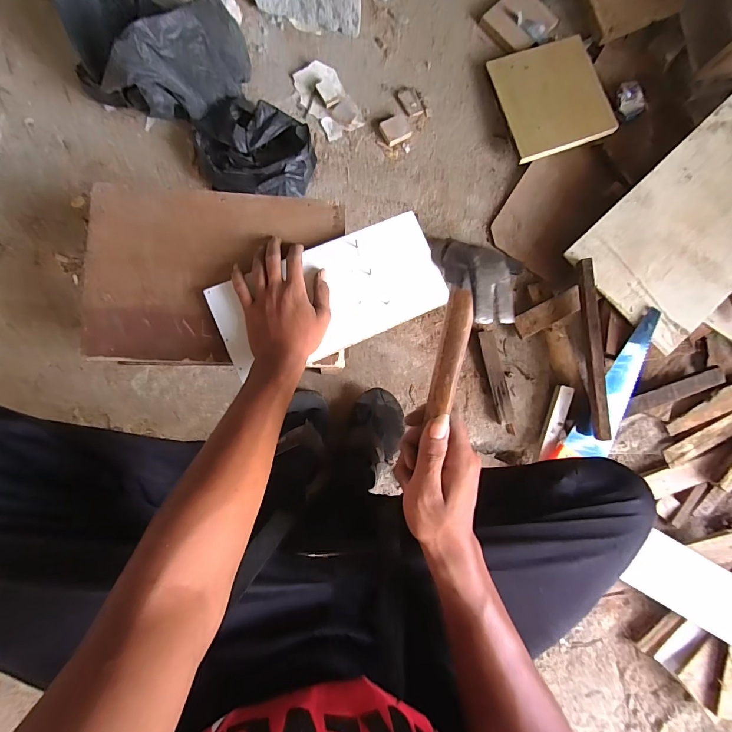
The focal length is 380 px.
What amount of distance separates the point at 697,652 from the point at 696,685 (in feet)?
0.225

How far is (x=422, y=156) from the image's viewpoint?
756mm

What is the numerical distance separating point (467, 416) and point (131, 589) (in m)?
0.606

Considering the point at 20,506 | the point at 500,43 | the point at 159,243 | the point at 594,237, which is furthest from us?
the point at 500,43

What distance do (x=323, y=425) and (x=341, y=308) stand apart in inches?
10.45

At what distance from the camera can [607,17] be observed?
78.4 cm

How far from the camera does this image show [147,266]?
47.4 centimetres

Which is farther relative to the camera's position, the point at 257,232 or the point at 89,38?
the point at 89,38

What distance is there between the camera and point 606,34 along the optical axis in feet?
2.583

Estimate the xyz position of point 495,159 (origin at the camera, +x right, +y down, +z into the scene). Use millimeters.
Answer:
(267, -427, 776)

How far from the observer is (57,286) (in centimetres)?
65.5

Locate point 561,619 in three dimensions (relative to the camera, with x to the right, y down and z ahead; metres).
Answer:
(0.219, 0.283, 0.419)

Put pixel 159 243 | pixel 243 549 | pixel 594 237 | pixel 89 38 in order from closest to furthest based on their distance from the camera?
pixel 243 549
pixel 159 243
pixel 89 38
pixel 594 237

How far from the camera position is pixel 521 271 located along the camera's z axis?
0.752 metres

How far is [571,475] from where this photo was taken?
1.534ft

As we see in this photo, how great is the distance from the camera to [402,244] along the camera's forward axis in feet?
1.576

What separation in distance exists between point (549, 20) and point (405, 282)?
76.2 centimetres

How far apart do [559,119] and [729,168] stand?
0.319 m

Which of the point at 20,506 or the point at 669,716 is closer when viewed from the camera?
the point at 20,506

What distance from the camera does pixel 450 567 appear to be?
1.029 feet

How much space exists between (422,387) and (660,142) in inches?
26.41

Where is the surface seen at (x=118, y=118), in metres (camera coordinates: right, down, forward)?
(-0.456, -0.456, 0.692)

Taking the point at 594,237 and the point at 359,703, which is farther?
the point at 594,237
